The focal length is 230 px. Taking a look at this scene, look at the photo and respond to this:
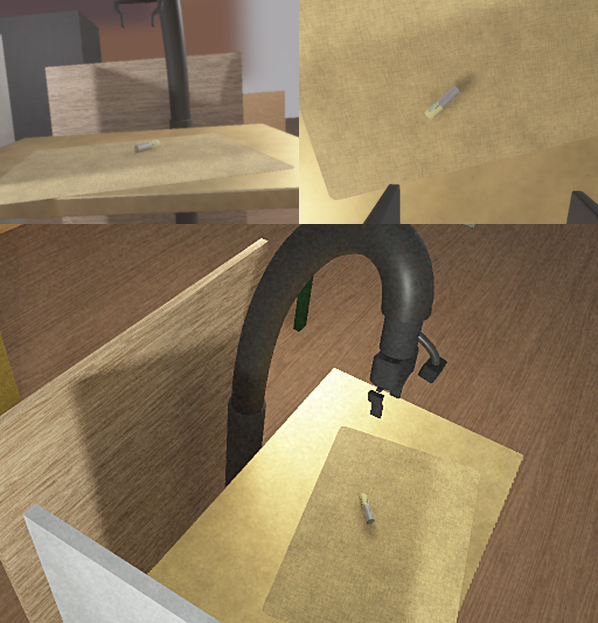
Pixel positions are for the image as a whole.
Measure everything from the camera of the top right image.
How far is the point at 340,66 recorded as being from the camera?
0.365 metres

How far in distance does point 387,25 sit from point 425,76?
0.094m

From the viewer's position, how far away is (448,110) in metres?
0.383

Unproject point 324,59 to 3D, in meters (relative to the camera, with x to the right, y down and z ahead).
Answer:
(-0.190, -0.080, 0.362)

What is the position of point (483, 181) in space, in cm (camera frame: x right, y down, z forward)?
(6.1, 12.1, 40.1)

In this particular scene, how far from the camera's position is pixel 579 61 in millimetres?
388

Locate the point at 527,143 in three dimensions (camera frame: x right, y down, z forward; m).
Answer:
(0.136, 0.054, 0.398)

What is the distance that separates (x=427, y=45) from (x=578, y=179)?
0.354 m

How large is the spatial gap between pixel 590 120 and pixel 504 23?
0.732 ft

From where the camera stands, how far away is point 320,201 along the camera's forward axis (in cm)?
38.6

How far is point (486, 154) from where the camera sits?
0.395 m

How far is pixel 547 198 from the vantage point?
41.2cm

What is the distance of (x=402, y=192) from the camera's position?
1.290 ft

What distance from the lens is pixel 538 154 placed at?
40.2cm

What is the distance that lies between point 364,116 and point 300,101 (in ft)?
0.328

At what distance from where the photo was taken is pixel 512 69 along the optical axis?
0.382m
